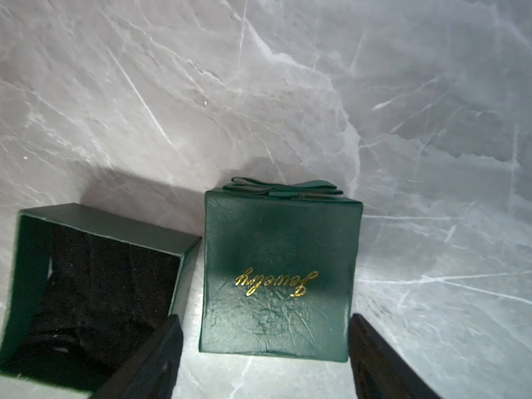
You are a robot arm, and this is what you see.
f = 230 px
Q1. Seen from the wrist camera, if the black velvet insert were carried over to a box held by the gripper, which way would the black velvet insert move, left or right?
A1. right

Q2. Moving sideways, through which edge could the black velvet insert leave the frame after the shorter trip: right or left?
A2. left

